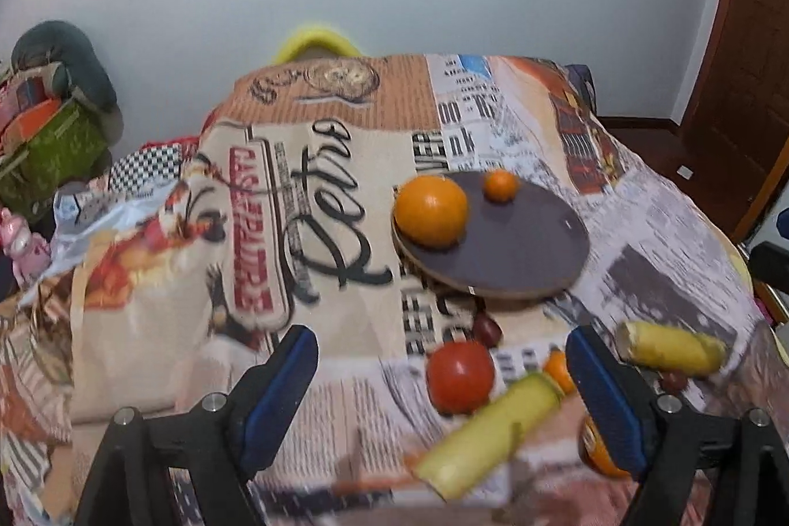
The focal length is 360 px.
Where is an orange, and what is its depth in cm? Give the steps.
Position in the image: (430, 209)
Opposite edges: (396, 199), (466, 221)
Span in pixels = √((466 - 396)² + (221 - 199)²) = 73 px
Actual span ≈ 6.3 cm
Depth = focal length · actual span / span in pixels = 360 · 6.3 / 73 = 31.1 cm
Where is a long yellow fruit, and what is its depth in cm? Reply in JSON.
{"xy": [492, 436], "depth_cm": 18.5}
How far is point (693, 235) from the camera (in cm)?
37.9
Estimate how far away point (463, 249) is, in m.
0.330
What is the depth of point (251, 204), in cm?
35.1
